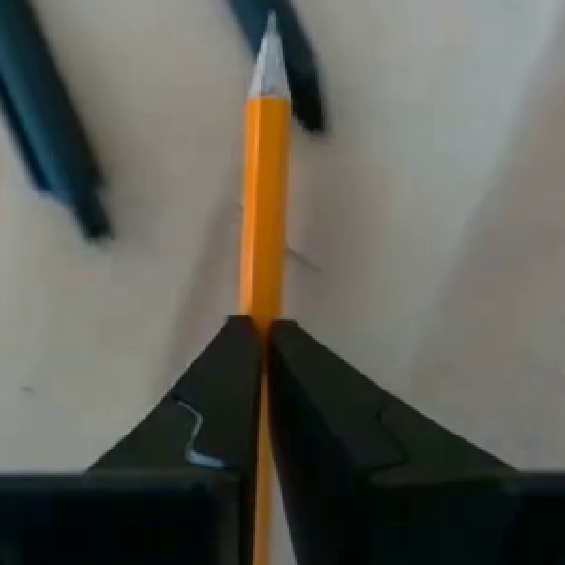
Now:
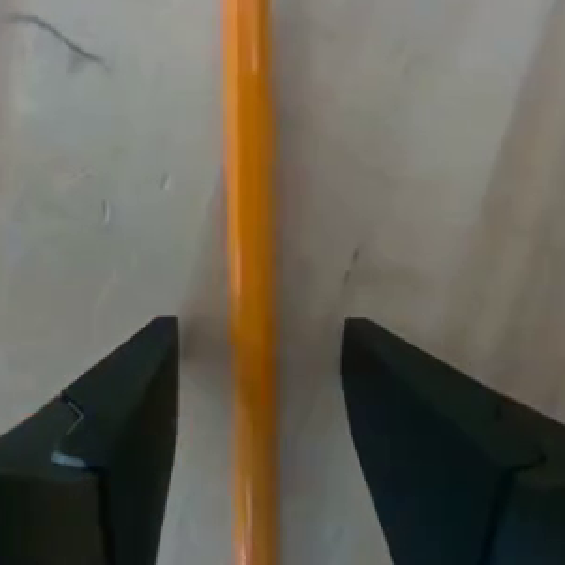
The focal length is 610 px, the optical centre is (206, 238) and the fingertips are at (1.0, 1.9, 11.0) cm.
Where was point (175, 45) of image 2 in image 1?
[378, 255]
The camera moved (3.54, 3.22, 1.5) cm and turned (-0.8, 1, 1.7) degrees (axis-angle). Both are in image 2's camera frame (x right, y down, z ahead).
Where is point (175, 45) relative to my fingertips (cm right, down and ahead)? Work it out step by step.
Same point in image 1: (378, 255)
Lens distortion: small
Without the rotation = (378, 255) rotated by (0.8, -1, -1.7) degrees = (367, 241)
Parallax in y = 241 - 45 = 196 px
Pixels from centre = 241 - 238 = 3 px
Depth = (focal length × move down - pixels from centre × move ahead) / parallax = (610 × 3.22 - 3 × 1.5) / 196 = (1964.2 - 4.5) / 196 = 1959.7 / 196 = 10.0 cm
Right of the camera = (x - centre x) × depth / focal length = (175 - 206) × 10.0 / 610 = -0.5 cm
Down from the camera = (y - centre y) × depth / focal length = (45 - 238) × 10.0 / 610 = -3.2 cm
From the fingertips = (right, down, depth) - fingertips = (-0.5, -3.2, 10.0) - (1.0, 1.9, 11.0) = (-1.5, -5.1, -1.0) cm
Between the fingers? no
